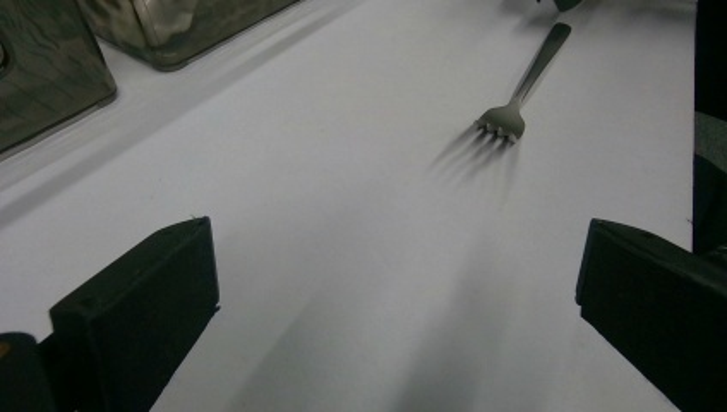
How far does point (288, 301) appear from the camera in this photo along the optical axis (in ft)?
0.432

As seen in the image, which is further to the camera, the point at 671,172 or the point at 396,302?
the point at 671,172

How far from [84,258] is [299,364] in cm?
8.6

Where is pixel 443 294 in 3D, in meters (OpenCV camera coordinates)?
(0.030, 0.033, 0.140)

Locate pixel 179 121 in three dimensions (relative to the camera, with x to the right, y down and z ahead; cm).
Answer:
(-8.9, -4.1, 17.9)

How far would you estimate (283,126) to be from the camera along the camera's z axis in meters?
0.185

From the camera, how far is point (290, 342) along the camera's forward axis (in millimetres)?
123

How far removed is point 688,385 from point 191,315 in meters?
0.091

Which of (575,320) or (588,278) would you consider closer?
(588,278)

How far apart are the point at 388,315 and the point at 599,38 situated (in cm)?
28.3

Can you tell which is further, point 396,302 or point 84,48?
point 84,48

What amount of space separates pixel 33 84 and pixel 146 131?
0.138 feet

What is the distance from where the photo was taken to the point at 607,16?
1.016 feet

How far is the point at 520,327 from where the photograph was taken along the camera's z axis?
0.135 metres

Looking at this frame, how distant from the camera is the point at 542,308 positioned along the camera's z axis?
5.54 inches

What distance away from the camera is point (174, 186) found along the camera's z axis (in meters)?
0.156

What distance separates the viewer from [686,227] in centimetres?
17.3

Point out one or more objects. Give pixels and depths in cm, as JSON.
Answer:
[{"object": "fork", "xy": [515, 103], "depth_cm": 21.6}]
